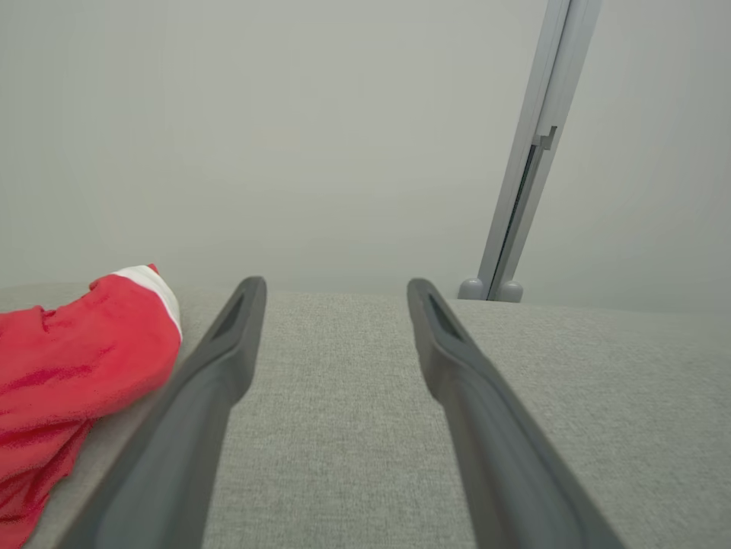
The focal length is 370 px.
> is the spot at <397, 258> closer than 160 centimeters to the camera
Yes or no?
Yes
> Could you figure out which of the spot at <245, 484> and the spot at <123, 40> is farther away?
The spot at <123, 40>
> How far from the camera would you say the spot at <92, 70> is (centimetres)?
49 centimeters
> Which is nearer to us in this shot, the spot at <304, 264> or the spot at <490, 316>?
The spot at <490, 316>
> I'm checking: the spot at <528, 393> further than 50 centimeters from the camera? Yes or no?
No
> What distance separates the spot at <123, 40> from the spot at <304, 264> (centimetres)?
41 centimeters
